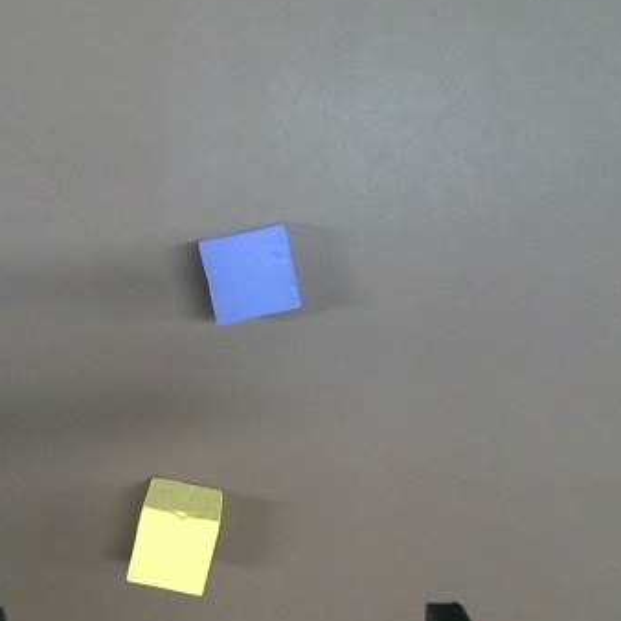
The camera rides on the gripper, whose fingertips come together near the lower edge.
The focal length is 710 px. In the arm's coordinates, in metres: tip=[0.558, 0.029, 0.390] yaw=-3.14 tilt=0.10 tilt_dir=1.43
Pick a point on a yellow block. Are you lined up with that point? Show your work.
Yellow block: pixel (180, 511)
Going straight down, the gripper lands at: (253, 325)
Error right in the image ≈ -0.054 m
Error up in the image ≈ -0.130 m
Image right, in the arm's axes = (cos(yaw), sin(yaw)) = (cos(-3.14), sin(-3.14)) = (-1.000, -0.002)
Image up, in the arm's axes = (-sin(yaw), cos(yaw)) = (0.002, -1.000)
Move = error right × image right + error up × image up = -0.054 × (-1.000, -0.002) + (-0.130) × (0.002, -1.000) = (0.054, 0.130) m
Goal = tip + move = (0.558, 0.029) + (0.054, 0.130) = (0.612, 0.159) m
Distance to move = √(0.054² + 0.130²) = 0.141 m
Lined up (within 0.02 m)? 0.141 ≥ 0.02, so no
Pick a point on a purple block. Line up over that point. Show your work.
Purple block: pixel (250, 272)
Going straight down, the gripper lands at: (253, 325)
Error right in the image ≈ -0.001 m
Error up in the image ≈ 0.047 m
Image right, in the arm's axes = (cos(yaw), sin(yaw)) = (cos(-3.14), sin(-3.14)) = (-1.000, -0.002)
Image up, in the arm's axes = (-sin(yaw), cos(yaw)) = (0.002, -1.000)
Move = error right × image right + error up × image up = -0.001 × (-1.000, -0.002) + 0.047 × (0.002, -1.000) = (0.001, -0.047) m
Goal = tip + move = (0.558, 0.029) + (0.001, -0.047) = (0.559, -0.018) m
Distance to move = √(0.001² + (-0.047)²) = 0.047 m
Lined up already (within 0.02 m)? 0.047 ≥ 0.02, so no
